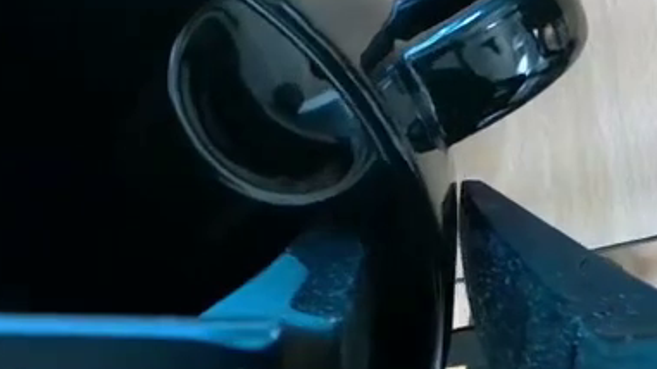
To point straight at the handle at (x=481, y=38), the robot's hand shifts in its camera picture up.
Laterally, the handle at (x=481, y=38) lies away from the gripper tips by 0.8 cm to the right.
